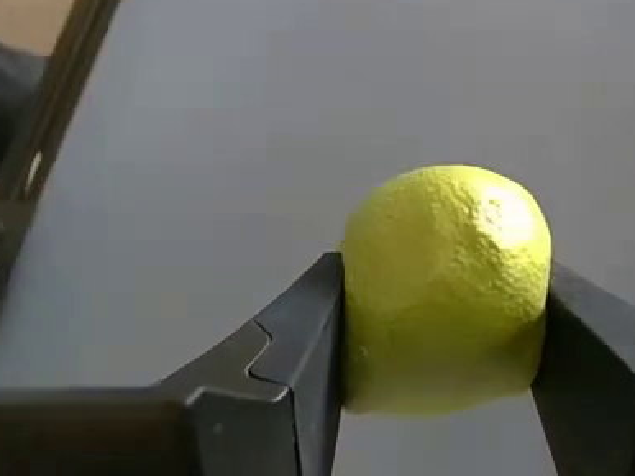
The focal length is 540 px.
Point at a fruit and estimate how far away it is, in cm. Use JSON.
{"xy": [447, 242], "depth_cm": 8.1}
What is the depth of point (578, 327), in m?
0.075
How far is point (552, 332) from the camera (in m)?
0.084
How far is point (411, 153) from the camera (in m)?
0.179
